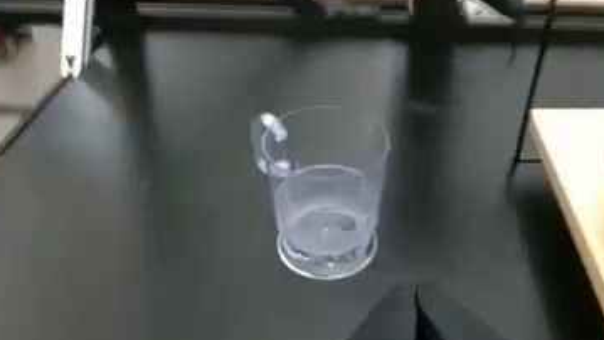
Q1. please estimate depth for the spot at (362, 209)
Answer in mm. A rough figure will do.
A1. 326 mm

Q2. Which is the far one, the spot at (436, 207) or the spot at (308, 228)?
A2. the spot at (436, 207)

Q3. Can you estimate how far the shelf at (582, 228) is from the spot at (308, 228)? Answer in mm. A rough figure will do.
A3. 162 mm

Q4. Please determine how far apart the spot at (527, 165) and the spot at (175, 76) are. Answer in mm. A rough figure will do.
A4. 343 mm

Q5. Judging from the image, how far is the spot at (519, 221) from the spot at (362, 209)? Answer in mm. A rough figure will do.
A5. 132 mm

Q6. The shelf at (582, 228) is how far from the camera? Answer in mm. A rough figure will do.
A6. 301 mm

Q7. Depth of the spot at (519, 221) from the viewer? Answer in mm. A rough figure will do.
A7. 380 mm

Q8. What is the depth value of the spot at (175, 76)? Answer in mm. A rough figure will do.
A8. 559 mm

